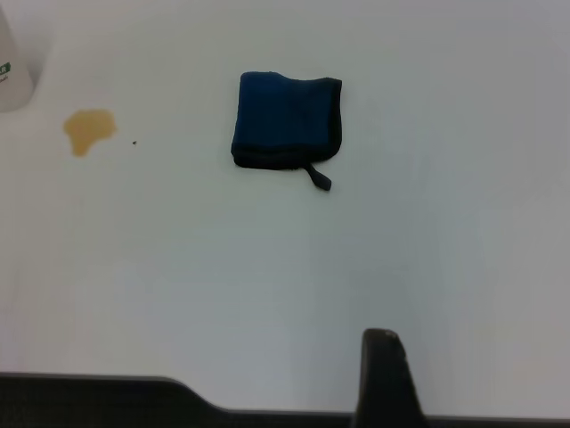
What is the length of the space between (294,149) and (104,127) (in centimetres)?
20.7

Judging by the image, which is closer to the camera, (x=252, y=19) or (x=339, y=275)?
(x=339, y=275)

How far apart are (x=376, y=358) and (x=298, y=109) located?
0.485 meters

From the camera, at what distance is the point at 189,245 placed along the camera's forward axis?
1.688 ft

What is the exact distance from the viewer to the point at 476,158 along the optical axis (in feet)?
1.820

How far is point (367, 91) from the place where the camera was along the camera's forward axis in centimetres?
60.1

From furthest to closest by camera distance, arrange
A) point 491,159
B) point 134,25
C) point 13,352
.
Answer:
point 134,25 > point 491,159 > point 13,352

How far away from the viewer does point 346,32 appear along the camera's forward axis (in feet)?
2.114

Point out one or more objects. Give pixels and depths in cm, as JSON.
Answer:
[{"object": "stain", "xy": [87, 131], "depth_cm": 58.2}, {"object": "rag", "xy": [285, 131], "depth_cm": 55.9}]

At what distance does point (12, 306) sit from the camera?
0.489 m

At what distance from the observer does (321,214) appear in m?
0.528

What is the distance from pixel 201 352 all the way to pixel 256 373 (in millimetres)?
51

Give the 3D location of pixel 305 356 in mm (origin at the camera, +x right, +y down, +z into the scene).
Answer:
(22, 117, 461)

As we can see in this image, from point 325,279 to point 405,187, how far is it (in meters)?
0.129

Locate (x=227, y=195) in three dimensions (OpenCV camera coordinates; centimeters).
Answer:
(-5.3, -2.3, 54.0)

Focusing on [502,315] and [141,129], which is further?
[141,129]

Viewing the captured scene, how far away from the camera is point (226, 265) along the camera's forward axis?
504 mm

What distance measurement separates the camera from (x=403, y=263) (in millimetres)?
501
